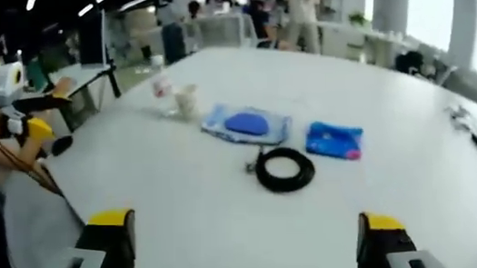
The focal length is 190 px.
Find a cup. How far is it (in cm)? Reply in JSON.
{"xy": [185, 99], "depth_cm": 47.8}
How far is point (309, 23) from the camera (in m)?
2.244
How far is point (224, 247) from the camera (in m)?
0.244
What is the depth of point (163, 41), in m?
3.253
